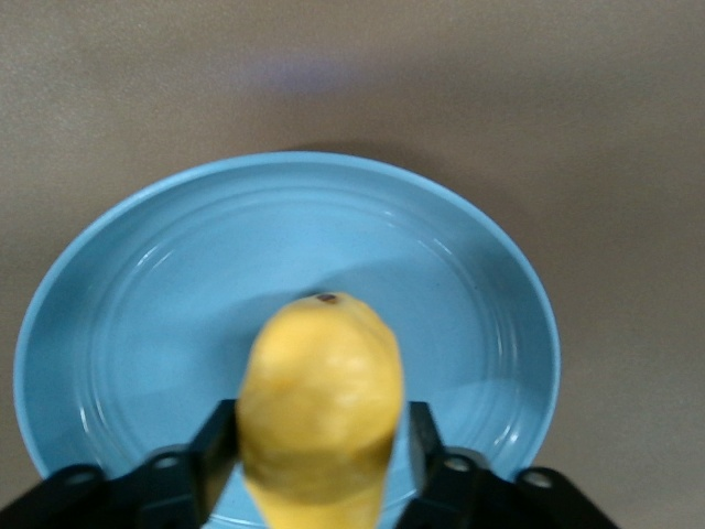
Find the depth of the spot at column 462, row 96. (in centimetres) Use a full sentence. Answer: The distance from the camera to the spot at column 462, row 96 is 14.9 cm.
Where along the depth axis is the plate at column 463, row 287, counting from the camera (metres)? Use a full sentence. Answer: The estimated depth of the plate at column 463, row 287 from the camera is 0.166 m.
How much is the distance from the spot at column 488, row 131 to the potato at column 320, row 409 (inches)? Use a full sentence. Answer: A string stretched from the spot at column 488, row 131 to the potato at column 320, row 409 would measure 4.4 in.
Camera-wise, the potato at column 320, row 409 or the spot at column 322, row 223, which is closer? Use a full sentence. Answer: Between the potato at column 320, row 409 and the spot at column 322, row 223, the lens is nearest to the potato at column 320, row 409.
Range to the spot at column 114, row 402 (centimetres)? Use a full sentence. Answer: The spot at column 114, row 402 lies at roughly 17.2 cm from the camera.
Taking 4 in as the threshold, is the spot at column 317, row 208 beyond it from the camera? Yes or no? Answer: yes
